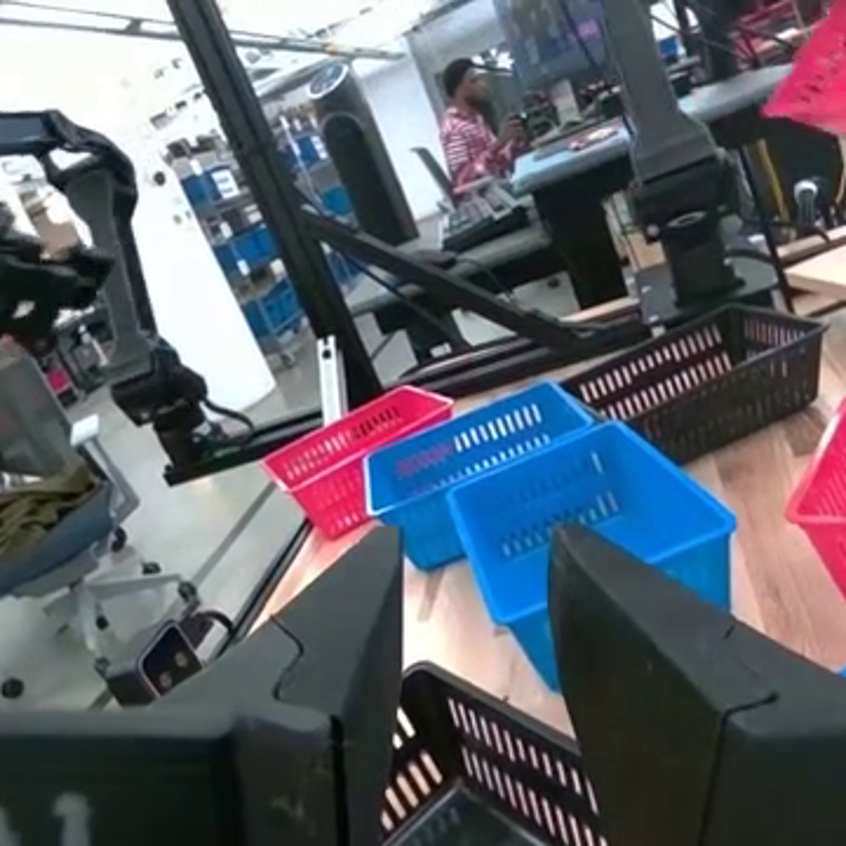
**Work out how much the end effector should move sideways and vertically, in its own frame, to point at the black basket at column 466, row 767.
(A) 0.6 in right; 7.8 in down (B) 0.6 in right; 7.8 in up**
A

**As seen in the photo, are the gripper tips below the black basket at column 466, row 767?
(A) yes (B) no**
B

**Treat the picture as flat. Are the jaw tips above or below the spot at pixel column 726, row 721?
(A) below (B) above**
B

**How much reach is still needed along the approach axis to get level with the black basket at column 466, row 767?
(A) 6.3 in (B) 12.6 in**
A

